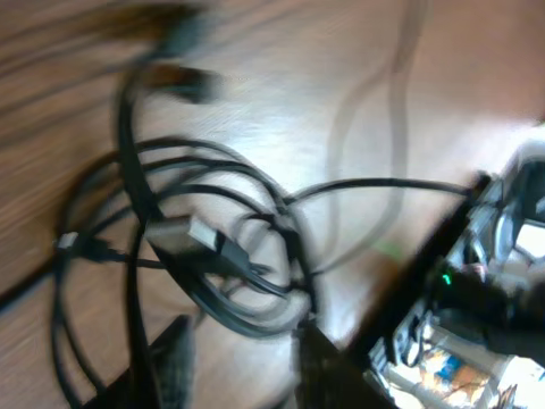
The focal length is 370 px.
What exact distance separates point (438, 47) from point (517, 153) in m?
0.397

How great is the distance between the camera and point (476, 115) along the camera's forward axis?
0.445 meters

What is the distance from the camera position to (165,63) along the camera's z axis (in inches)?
6.26

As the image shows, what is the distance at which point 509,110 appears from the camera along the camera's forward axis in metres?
0.527

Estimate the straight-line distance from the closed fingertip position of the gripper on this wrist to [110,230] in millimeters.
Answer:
98

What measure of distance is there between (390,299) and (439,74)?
237 millimetres

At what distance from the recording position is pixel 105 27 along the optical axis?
0.138m

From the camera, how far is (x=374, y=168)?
31.3 cm

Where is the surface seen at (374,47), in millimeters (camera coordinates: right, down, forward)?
(71, -111, 264)

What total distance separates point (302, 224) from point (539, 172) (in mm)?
2372

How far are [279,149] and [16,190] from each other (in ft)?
0.459

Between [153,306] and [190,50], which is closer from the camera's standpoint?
[190,50]

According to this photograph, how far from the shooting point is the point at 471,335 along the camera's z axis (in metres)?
0.397

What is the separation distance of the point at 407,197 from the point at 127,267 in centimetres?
28.6

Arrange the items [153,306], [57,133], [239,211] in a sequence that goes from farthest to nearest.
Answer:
[239,211]
[153,306]
[57,133]

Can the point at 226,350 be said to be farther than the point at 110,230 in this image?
Yes

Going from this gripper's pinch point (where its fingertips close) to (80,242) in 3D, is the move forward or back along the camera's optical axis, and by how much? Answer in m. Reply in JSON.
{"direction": "forward", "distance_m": 0.059}

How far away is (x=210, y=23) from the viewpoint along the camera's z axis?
0.555 feet

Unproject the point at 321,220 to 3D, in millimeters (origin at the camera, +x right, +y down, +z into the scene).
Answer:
(37, 12, 280)

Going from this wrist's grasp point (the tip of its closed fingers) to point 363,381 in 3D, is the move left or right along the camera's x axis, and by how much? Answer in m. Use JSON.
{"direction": "right", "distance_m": 0.022}

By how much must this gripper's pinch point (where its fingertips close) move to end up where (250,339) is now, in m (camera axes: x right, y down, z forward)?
(-0.010, 0.061, 0.164)

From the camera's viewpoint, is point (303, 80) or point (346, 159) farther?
point (346, 159)

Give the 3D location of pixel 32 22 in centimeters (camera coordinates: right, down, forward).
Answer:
(-8.3, -6.3, 12.1)

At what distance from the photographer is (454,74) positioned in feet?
1.212

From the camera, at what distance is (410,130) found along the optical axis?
0.338 meters

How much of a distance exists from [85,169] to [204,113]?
6.3 centimetres

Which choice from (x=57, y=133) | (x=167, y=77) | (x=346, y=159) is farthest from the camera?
(x=346, y=159)
